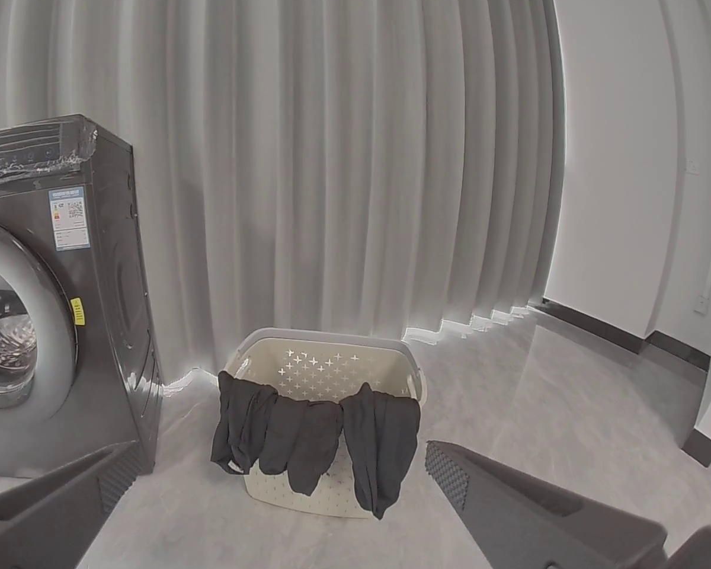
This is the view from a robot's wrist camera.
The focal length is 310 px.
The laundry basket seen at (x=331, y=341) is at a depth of 28.9 in.
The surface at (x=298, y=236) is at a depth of 43.3 in.
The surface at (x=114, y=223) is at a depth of 20.8 in.
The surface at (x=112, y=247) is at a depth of 20.1 in.
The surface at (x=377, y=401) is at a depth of 19.3 in.
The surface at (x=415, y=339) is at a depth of 60.0 in.
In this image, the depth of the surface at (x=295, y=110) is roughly 38.1 in.
